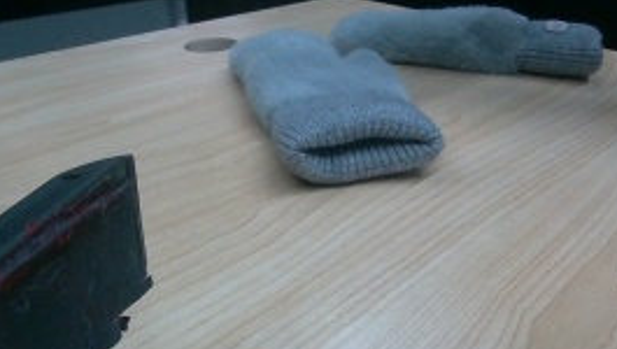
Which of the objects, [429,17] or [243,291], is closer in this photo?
[243,291]

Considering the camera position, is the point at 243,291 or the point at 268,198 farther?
the point at 268,198

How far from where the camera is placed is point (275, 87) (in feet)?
0.984

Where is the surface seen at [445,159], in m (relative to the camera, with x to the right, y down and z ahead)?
(0.076, -0.008, 0.275)

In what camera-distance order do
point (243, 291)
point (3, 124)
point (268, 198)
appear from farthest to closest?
point (3, 124)
point (268, 198)
point (243, 291)

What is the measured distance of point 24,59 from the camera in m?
0.460

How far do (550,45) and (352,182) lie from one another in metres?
0.220

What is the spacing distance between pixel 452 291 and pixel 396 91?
136 mm

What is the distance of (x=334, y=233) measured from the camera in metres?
0.222

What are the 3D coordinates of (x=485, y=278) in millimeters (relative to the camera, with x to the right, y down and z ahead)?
(69, 40, 192)

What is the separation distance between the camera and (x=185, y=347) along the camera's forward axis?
0.561 ft

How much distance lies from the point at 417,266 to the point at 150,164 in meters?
0.159

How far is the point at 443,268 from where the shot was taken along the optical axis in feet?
0.652

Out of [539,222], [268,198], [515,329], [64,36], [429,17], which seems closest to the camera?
[515,329]

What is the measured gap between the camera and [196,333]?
0.176 metres

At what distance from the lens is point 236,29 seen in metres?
0.531

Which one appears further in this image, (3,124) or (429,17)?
(429,17)

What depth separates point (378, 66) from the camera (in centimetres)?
32.8

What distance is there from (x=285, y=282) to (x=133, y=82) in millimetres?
263

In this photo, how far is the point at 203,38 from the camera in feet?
1.655

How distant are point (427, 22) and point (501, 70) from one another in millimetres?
72

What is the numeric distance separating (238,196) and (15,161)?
136 mm

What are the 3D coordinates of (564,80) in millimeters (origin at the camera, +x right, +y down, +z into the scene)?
(199, -73, 377)
